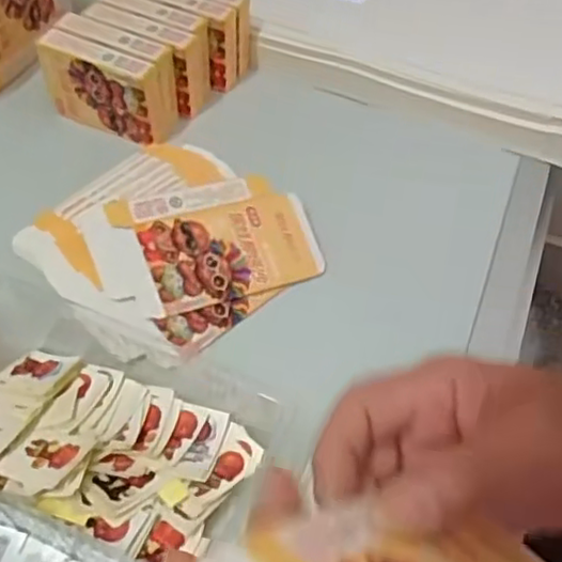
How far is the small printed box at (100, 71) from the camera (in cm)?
52.6
